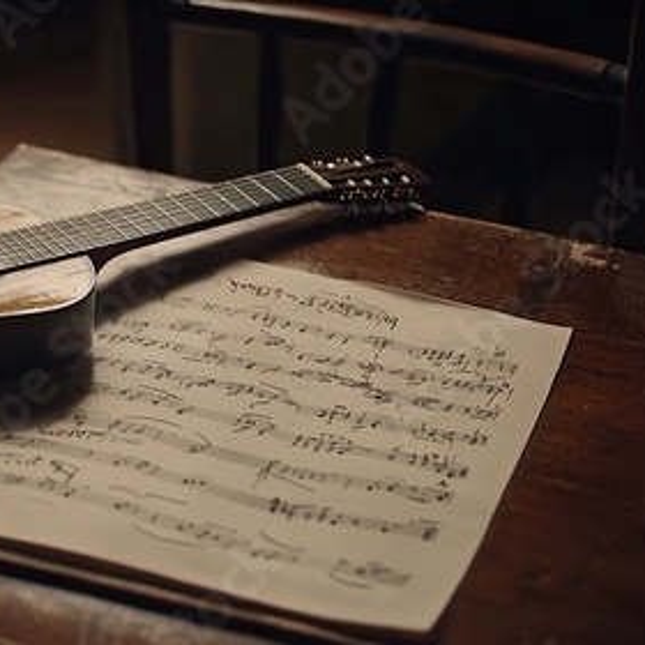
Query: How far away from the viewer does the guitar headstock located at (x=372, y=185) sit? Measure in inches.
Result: approx. 99.5 inches
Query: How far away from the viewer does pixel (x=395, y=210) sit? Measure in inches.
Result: approx. 99.8 inches
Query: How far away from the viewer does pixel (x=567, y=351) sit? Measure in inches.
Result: approx. 90.1 inches
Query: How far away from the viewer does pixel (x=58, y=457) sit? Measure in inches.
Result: approx. 84.6 inches
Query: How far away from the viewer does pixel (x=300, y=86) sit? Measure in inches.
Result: approx. 124.0 inches
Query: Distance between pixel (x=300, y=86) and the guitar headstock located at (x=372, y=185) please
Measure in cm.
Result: approx. 64.6 centimetres
